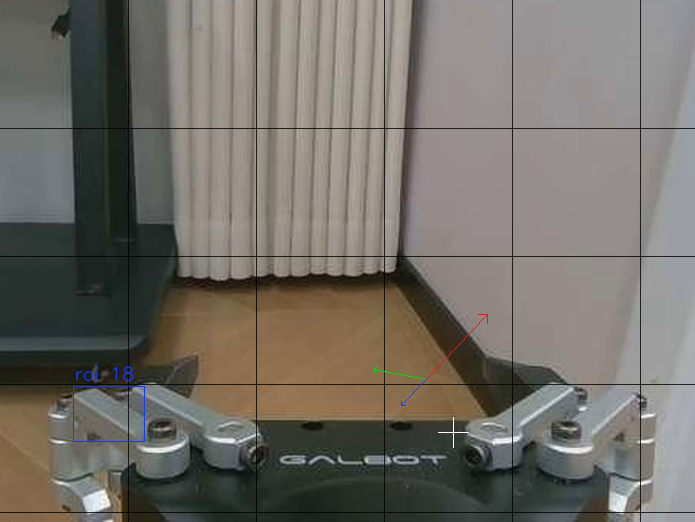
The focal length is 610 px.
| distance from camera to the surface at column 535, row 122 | 64 cm |
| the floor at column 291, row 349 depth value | 86 cm |
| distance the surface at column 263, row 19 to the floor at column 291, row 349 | 49 cm |
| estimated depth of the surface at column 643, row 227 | 49 cm |
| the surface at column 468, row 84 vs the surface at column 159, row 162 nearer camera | the surface at column 468, row 84 |
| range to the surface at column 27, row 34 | 95 cm |
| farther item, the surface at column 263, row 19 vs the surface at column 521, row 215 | the surface at column 263, row 19 |
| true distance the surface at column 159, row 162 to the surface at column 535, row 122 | 69 cm |
